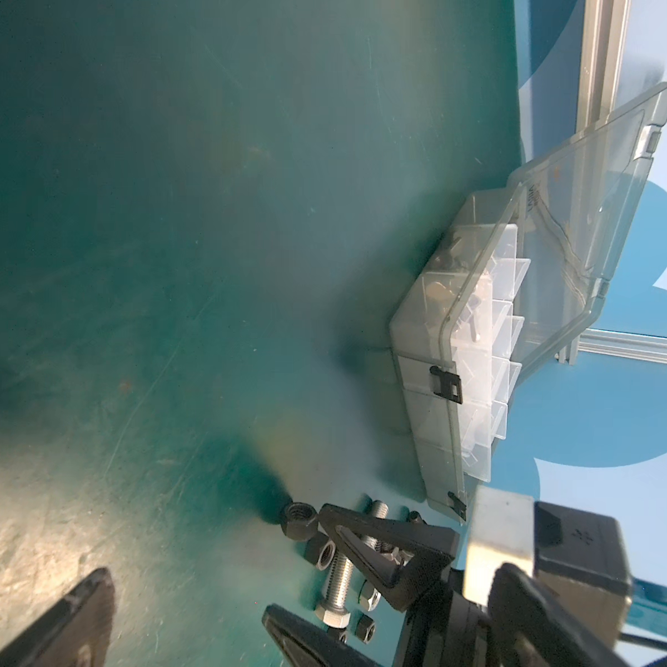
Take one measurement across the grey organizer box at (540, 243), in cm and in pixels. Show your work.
Physical span ≈ 38.0 cm
Opposite edges: (415, 443), (631, 101)
Apparent span = √((631 − 415)² + (443 − 101)²) = 404 px
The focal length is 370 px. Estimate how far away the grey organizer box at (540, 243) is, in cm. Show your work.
Depth = focal length × physical span ÷ apparent span = 370 × 38.0 ÷ 404 = 34.8 cm
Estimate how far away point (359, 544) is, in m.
0.214
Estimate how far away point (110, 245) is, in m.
0.121
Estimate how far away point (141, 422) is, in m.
0.141
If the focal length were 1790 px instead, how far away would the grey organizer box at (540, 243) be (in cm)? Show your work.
Depth = focal length × physical span ÷ apparent span = 1790 × 38.0 ÷ 404 = 168.4 cm
